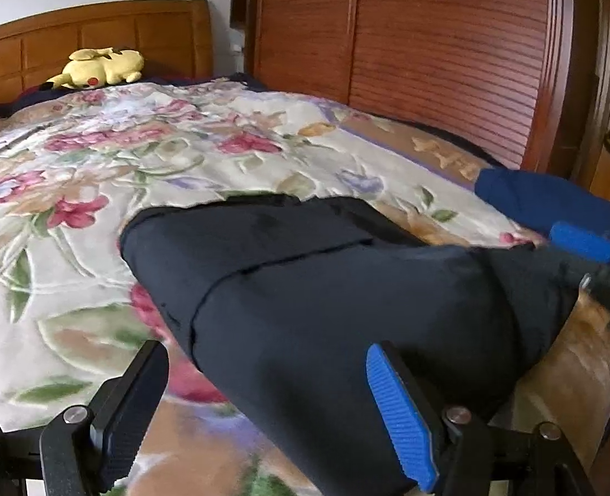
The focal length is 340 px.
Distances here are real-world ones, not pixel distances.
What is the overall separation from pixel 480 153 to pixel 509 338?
653mm

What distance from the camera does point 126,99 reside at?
1.09 metres

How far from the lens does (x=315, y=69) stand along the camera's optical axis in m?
1.14

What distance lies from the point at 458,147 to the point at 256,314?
26.42 inches

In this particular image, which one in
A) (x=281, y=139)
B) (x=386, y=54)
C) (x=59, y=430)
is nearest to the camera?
(x=59, y=430)

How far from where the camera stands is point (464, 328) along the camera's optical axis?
0.453 feet

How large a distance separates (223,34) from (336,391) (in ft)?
6.63

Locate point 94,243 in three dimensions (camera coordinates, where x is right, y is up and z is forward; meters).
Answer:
(-0.231, 0.006, 0.329)

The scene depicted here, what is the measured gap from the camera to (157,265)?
21.0 cm

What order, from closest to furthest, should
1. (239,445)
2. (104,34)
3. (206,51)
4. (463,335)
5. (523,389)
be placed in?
1. (463,335)
2. (239,445)
3. (523,389)
4. (104,34)
5. (206,51)

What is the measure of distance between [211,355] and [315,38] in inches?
48.78

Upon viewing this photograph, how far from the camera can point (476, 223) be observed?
44.7 centimetres

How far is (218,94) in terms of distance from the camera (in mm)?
1158

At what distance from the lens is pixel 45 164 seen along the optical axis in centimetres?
52.4

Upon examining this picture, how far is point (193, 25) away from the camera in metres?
1.47

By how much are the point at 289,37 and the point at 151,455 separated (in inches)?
56.39

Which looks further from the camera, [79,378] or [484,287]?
[79,378]

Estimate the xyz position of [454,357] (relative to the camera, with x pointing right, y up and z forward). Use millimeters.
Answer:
(64, -45, 131)

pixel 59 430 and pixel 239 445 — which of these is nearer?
pixel 59 430

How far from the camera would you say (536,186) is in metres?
0.43

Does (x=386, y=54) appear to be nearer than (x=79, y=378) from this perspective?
No

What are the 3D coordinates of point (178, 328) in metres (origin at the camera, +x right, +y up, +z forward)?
(-0.073, -0.047, 0.187)

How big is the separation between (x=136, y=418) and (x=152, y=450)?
4.52 inches
